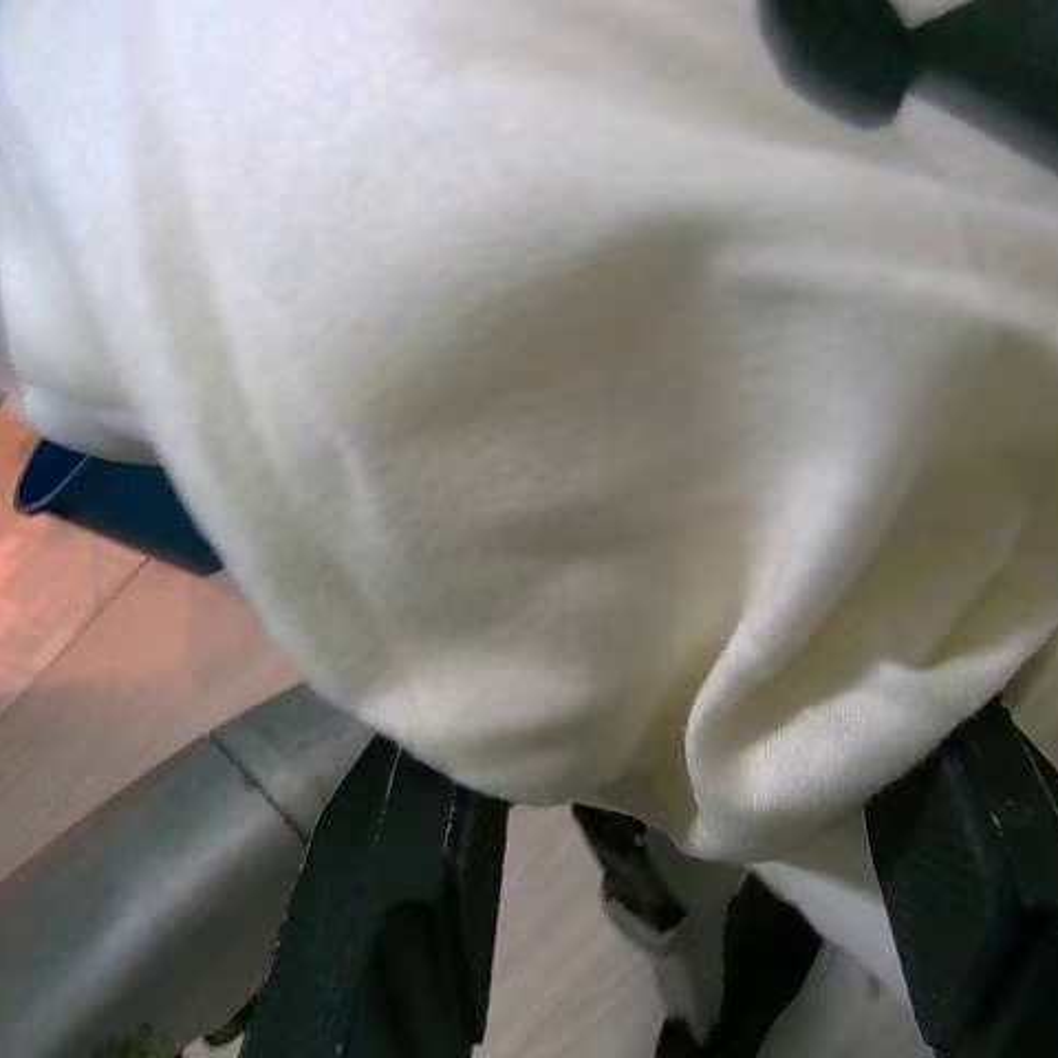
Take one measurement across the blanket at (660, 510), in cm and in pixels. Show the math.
Real size ~ 5.7 cm
Edge pixels: (518, 801), (849, 126)
Size in the image = sqrt((849 - 518)**2 + (801 - 126)**2) = 752 px
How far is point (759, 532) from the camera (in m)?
0.066
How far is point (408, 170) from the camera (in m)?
0.061
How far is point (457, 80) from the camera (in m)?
0.061
